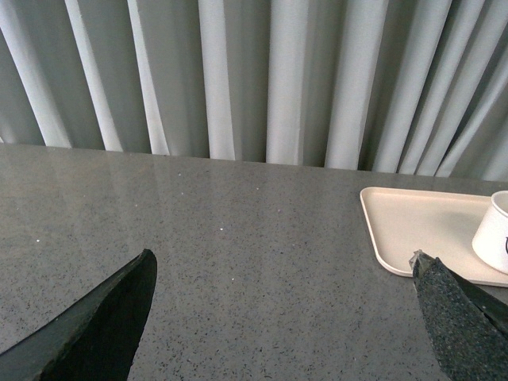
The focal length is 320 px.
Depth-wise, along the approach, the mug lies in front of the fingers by 245 millimeters.
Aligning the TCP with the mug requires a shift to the right.
